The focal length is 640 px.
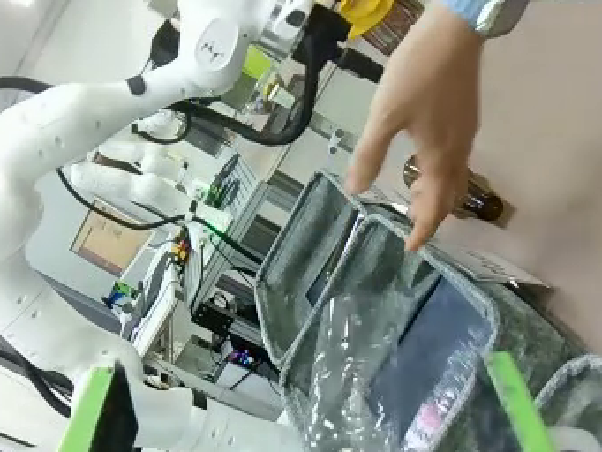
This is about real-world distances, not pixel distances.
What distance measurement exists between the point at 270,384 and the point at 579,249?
2.19 m

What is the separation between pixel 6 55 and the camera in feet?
15.09

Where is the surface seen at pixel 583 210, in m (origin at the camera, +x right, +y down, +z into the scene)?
(0.246, -0.012, 0.520)

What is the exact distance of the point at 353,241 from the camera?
0.66 metres

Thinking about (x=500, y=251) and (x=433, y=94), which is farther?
(x=500, y=251)

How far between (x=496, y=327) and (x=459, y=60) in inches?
7.06

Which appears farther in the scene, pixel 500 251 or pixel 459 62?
pixel 500 251

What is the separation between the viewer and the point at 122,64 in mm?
5366

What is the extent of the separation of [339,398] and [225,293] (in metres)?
1.79

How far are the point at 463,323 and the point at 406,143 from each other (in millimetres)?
409

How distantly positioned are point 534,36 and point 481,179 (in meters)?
0.23

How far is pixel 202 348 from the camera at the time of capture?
8.475 ft

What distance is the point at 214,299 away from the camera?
2.46 metres

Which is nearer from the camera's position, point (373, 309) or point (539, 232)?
point (539, 232)

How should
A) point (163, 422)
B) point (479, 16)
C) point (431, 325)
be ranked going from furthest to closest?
1. point (163, 422)
2. point (431, 325)
3. point (479, 16)

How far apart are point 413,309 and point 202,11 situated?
49.3 cm

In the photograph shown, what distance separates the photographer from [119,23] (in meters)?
5.32

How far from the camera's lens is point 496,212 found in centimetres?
62.9

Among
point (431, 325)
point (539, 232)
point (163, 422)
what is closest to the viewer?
point (539, 232)

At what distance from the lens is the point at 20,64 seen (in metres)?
5.02

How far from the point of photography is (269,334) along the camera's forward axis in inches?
33.76

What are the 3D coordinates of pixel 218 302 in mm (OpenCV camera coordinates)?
(-320, 298, 2454)

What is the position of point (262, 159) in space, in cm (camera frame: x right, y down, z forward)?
(-14.9, -25.4, 245.0)
